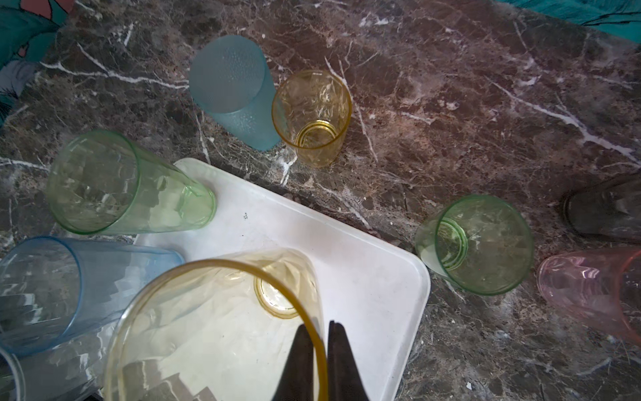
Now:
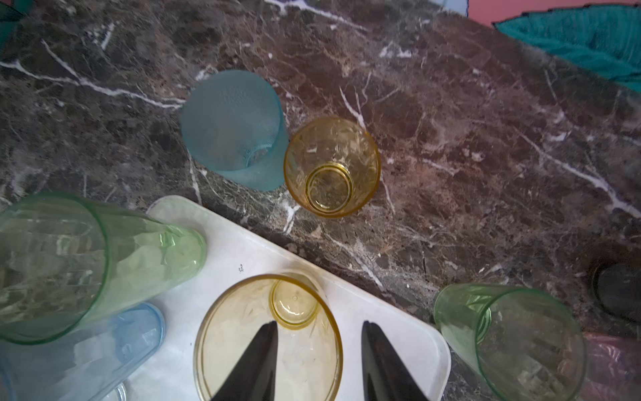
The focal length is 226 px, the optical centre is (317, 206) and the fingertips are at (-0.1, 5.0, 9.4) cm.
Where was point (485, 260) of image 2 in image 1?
[462, 196]
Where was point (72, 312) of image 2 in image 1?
[113, 214]
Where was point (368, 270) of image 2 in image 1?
[355, 211]
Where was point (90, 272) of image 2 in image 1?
[128, 187]
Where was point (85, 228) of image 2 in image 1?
[125, 156]
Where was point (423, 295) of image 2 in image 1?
[406, 230]
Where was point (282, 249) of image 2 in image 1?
[280, 197]
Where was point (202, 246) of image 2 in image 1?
[213, 200]
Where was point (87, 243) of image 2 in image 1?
[126, 166]
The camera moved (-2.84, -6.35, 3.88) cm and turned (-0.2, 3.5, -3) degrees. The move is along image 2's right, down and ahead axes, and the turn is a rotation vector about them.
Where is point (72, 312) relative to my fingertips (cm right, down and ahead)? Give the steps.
Same point in image 1: (113, 214)
Lens distortion: small
Without the rotation = (113, 214) rotated by (0.2, -3.5, 3) degrees = (86, 202)
Disparity in y = 202 - 312 = -110 px
Pixels from centre = 202 - 206 = -4 px
Depth = (focal length * move down - pixels from centre * move ahead) / disparity = (226 * (-6.35) - (-4) * 3.88) / (-110) = (-1435.1 - (-15.52)) / (-110) = -1419.58 / (-110) = 12.9 cm
Right of the camera ≈ -14.1 cm
Down from the camera ≈ 5.6 cm
From the fingertips = (right, down, depth) - fingertips = (-14.1, 5.6, 12.9) - (-0.1, 5.0, 9.4) = (-14.0, 0.6, 3.5) cm
Between the fingers? no
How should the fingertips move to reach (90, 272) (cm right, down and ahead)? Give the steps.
Same point in image 1: (128, 187)
Lens distortion: small
Without the rotation = (128, 187) rotated by (0.2, -3.5, 3) degrees = (105, 174)
Disparity in y = 174 - 272 = -98 px
Pixels from centre = 174 - 206 = -32 px
Depth = (focal length * move down - pixels from centre * move ahead) / disparity = (226 * (-6.35) - (-32) * 3.88) / (-98) = (-1435.1 - (-124.16)) / (-98) = -1310.94 / (-98) = 13.4 cm
Right of the camera ≈ -13.5 cm
Down from the camera ≈ 3.6 cm
From the fingertips = (right, down, depth) - fingertips = (-13.5, 3.6, 13.4) - (-0.1, 5.0, 9.4) = (-13.4, -1.4, 4.0) cm
Between the fingers? no
